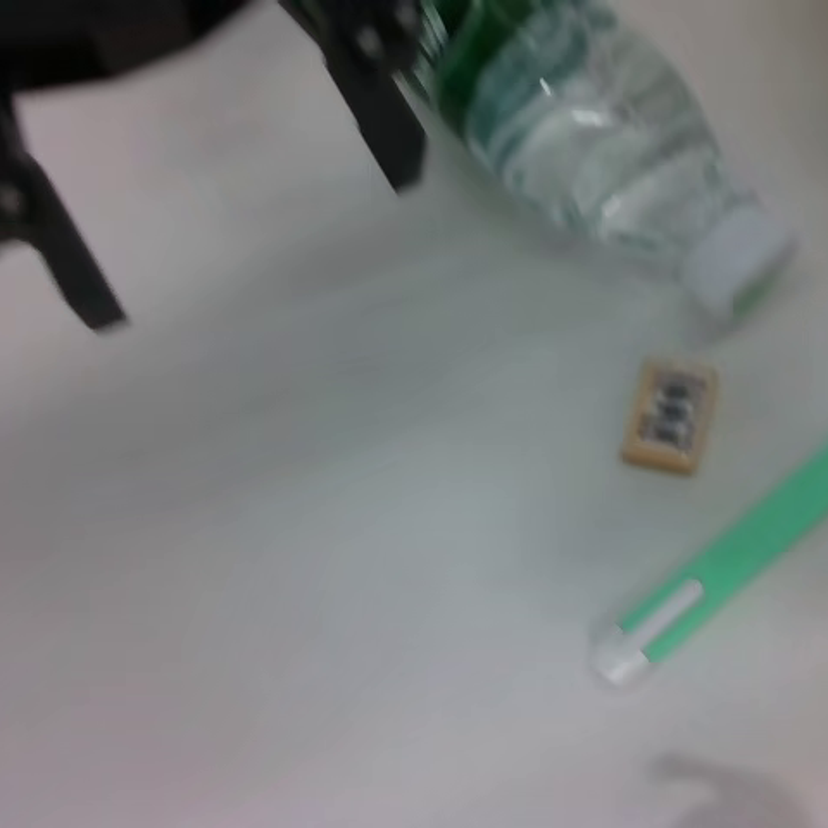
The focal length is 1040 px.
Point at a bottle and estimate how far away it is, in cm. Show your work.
Pixel: (599, 130)
Endpoints: (528, 208), (675, 70)
Size in pixels = √((675 − 528)² + (208 − 70)²) = 202 px
Actual size ≈ 5.7 cm
Distance from the camera = focal length × actual size / size in pixels = 1040 × 5.7 / 202 = 29.3 cm
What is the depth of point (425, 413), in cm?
32.6
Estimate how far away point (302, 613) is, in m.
0.311
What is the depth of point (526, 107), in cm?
29.3
